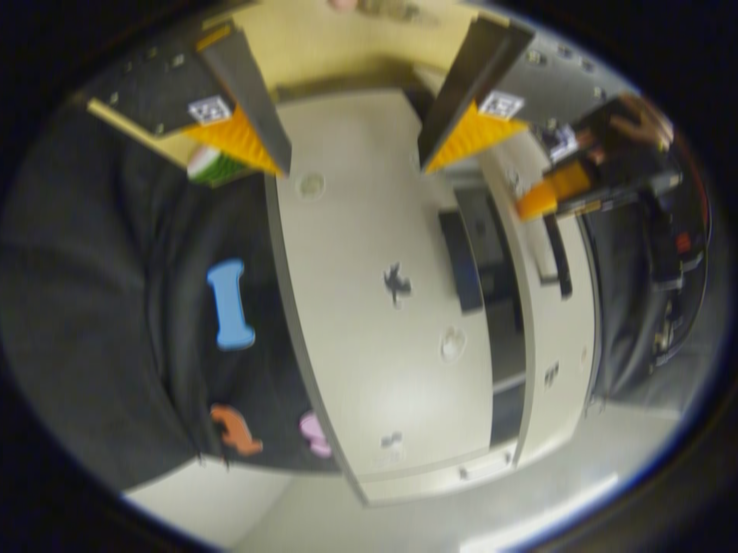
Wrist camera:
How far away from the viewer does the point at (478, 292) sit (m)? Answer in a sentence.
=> The camera is separated from the point at (478, 292) by 0.288 m.
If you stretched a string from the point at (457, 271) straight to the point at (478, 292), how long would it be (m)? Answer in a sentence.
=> The actual distance between the point at (457, 271) and the point at (478, 292) is close to 0.042 m.
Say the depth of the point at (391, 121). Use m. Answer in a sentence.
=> Along the camera's viewing axis, the point at (391, 121) is 0.342 m out.
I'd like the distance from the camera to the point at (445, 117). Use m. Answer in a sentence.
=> From where the picture was taken, the point at (445, 117) is about 0.089 m away.
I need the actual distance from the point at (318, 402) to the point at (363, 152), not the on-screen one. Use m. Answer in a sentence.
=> The segment joining the point at (318, 402) and the point at (363, 152) has a length of 0.427 m.
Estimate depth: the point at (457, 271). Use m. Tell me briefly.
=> The scene depth at the point at (457, 271) is 0.288 m.
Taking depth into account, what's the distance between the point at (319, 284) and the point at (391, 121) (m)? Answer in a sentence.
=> The distance of the point at (319, 284) from the point at (391, 121) is about 0.331 m.
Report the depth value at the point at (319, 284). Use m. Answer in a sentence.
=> The distance between the camera and the point at (319, 284) comes out to 0.313 m.
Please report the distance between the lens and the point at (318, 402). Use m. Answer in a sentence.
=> From where the picture was taken, the point at (318, 402) is about 0.302 m away.
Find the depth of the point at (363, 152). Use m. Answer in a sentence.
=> The point at (363, 152) lies at roughly 0.333 m from the camera.
